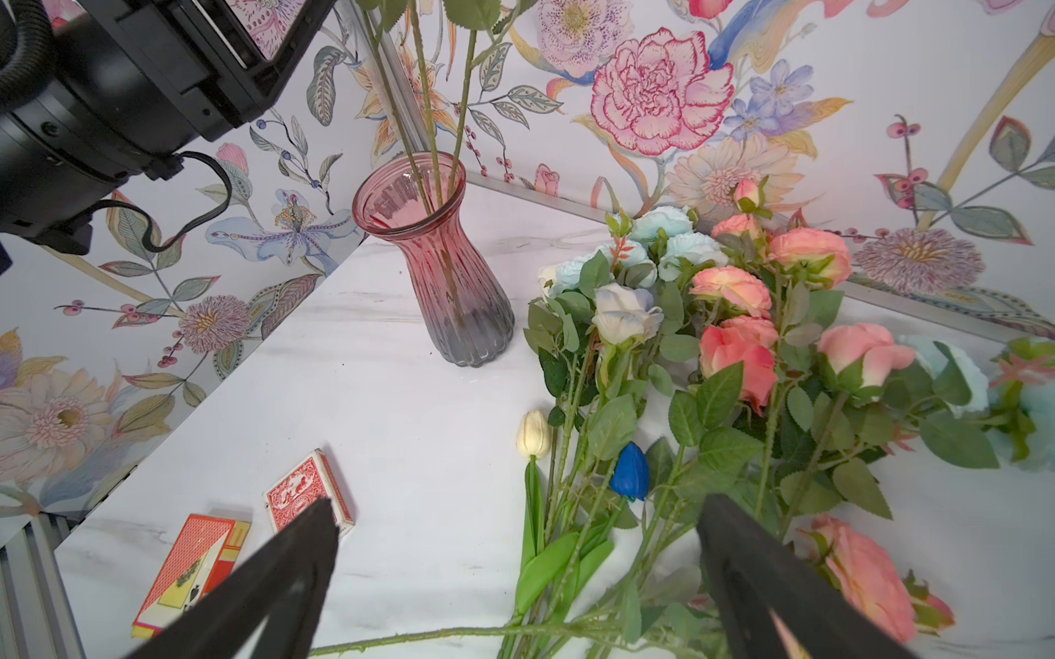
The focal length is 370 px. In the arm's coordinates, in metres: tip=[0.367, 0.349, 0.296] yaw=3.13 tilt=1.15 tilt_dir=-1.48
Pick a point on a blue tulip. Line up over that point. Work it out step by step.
Blue tulip: pixel (628, 484)
Where the gripper would land: (584, 599)
Offset right in the picture ≈ 0.048 m
Offset up in the picture ≈ 0.074 m
Picture right, in the arm's axes = (cos(yaw), sin(yaw)) = (cos(3.13), sin(3.13)) = (-1.000, 0.012)
Picture up, in the arm's axes = (-sin(yaw), cos(yaw)) = (-0.012, -1.000)
Move = offset right × picture right + offset up × picture up = 0.048 × (-1.000, 0.012) + 0.074 × (-0.012, -1.000) = (-0.049, -0.073) m
Goal = tip + move = (0.367, 0.349) + (-0.049, -0.073) = (0.318, 0.276) m
Distance to move = √((-0.049)² + (-0.073)²) = 0.088 m
Lined up to begin with (within 0.02 m)? 0.088 ≥ 0.02, so no
